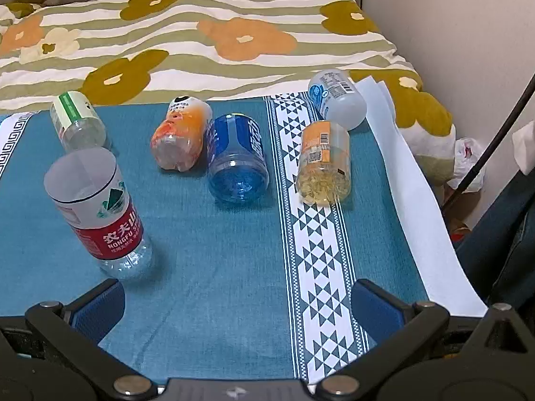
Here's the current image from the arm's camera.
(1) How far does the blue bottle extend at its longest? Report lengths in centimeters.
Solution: 10.2 cm
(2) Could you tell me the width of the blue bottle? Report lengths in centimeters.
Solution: 5.8 cm
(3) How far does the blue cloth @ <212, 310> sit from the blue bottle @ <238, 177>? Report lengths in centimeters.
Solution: 13.7 cm
